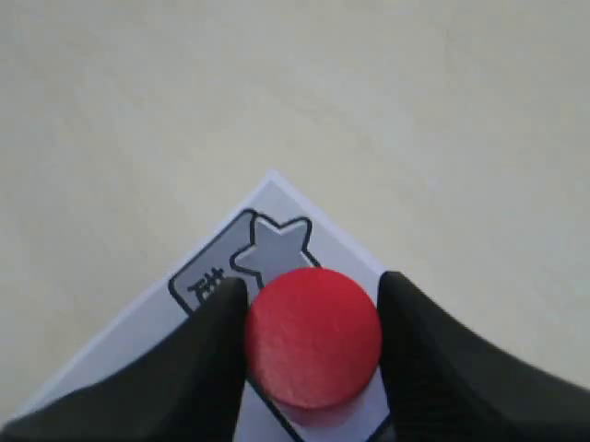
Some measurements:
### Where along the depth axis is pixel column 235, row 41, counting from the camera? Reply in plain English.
Pixel column 235, row 41 sits 0.244 metres from the camera.

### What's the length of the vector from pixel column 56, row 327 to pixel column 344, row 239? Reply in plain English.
Pixel column 56, row 327 and pixel column 344, row 239 are 0.126 metres apart.

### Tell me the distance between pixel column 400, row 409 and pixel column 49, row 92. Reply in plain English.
The actual distance between pixel column 400, row 409 and pixel column 49, row 92 is close to 0.239 metres.

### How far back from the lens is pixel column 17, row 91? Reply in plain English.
Looking through the camera, pixel column 17, row 91 is about 0.251 metres away.

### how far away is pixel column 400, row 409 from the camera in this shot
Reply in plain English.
Seen from the camera, pixel column 400, row 409 lies at a depth of 0.099 metres.

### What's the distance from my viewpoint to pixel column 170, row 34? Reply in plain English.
The depth of pixel column 170, row 34 is 0.253 metres.

